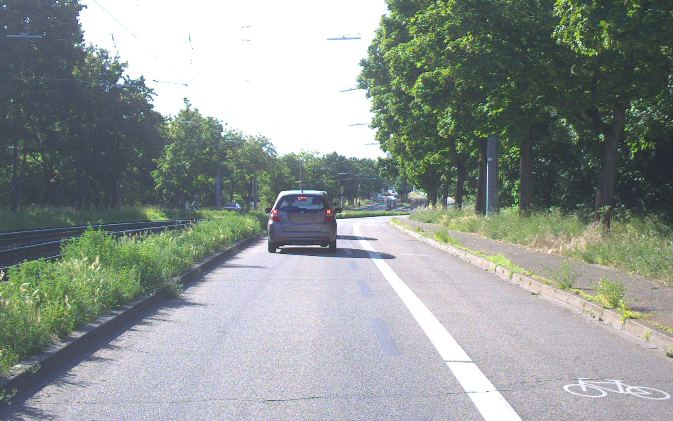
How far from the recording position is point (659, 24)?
14.6 meters

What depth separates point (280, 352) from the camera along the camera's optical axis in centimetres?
1098

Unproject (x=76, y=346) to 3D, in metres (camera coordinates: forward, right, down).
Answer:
(10.45, -2.24, 1.21)

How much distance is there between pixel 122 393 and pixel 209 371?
1154 millimetres

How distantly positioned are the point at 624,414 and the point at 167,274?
30.9 ft

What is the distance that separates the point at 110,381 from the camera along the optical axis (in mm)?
9359

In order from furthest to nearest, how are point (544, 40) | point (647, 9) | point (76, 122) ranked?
point (76, 122) → point (544, 40) → point (647, 9)

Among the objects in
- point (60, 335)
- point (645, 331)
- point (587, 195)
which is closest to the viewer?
point (60, 335)

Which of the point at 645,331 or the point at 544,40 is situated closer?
the point at 645,331

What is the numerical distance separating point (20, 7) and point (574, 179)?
3212 centimetres

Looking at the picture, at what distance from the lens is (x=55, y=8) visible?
60771 mm

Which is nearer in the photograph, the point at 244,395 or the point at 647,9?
the point at 244,395

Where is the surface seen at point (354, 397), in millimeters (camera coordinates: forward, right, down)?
(8695, 148, 1373)

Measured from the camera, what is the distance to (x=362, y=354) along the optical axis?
1095 centimetres

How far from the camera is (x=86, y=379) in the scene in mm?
9400

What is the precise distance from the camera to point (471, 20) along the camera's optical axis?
1010 inches

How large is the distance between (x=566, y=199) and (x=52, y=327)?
44489 mm

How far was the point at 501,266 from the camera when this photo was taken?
77.7 ft

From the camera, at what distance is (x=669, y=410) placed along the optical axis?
8574 millimetres

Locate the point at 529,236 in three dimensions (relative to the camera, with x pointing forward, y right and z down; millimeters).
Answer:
(32211, 5242, 801)

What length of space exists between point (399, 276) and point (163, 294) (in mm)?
6395

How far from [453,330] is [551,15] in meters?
13.8
